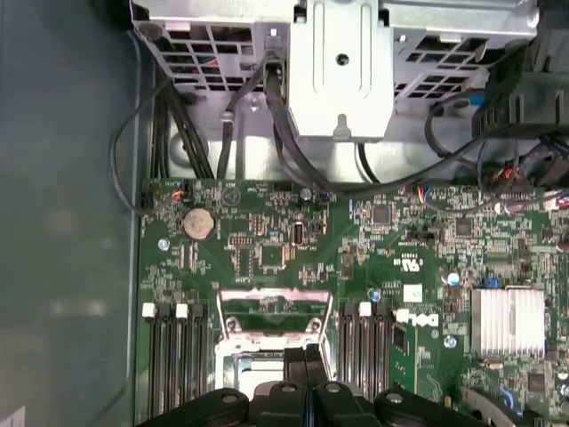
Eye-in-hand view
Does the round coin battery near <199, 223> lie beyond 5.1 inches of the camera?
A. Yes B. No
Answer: A
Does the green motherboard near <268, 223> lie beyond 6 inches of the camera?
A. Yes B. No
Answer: A
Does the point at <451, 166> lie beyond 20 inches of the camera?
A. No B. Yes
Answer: A
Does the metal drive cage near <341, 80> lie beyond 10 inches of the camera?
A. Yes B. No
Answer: B
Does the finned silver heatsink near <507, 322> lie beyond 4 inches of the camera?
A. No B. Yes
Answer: B
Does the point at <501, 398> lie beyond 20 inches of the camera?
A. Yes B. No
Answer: B
